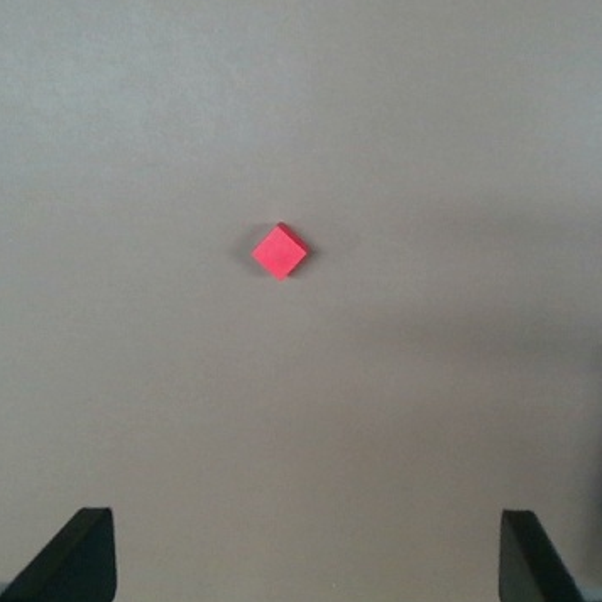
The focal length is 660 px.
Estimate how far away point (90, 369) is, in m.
0.627
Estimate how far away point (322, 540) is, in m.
0.670
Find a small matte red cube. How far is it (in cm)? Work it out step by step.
Position in the image: (283, 247)
Edge pixels: (266, 267), (296, 235)
Span in the image = √((296 - 266)² + (267 - 235)²) = 44 px
Physical span ≈ 3.9 cm
Distance = focal length × physical span / span in the image = 660 × 3.9 / 44 = 58.5 cm
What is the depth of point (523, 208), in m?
0.595
